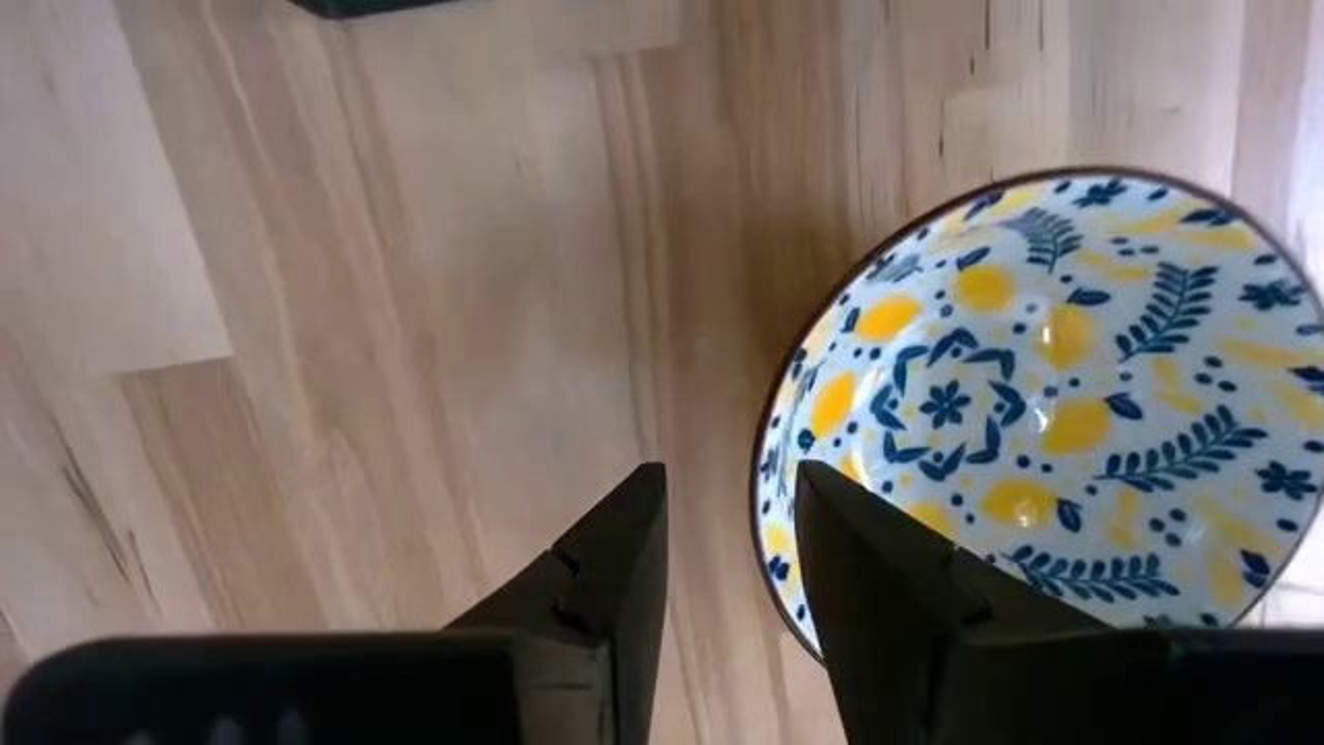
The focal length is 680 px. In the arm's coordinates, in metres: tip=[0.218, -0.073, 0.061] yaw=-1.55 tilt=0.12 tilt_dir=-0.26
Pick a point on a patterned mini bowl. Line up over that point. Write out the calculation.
Patterned mini bowl: pixel (1049, 375)
Going straight down, the gripper lands at: (701, 377)
Error right in the image ≈ 0.090 m
Error up in the image ≈ 0.002 m
Image right, in the arm's axes = (cos(yaw), sin(yaw)) = (cos(-1.55), sin(-1.55)) = (0.021, -1.000)
Image up, in the arm's axes = (-sin(yaw), cos(yaw)) = (1.000, 0.021)
Move = error right · image right + error up · image up = 0.090 · (0.021, -1.000) + 0.002 · (1.000, 0.021) = (0.004, -0.090) m
Target = tip + move = (0.218, -0.073) + (0.004, -0.090) = (0.222, -0.163) m
Distance to move = √(0.004² + (-0.090)²) = 0.090 m
Lined up to begin with (within 0.02 m)? 0.090 ≥ 0.02, so no
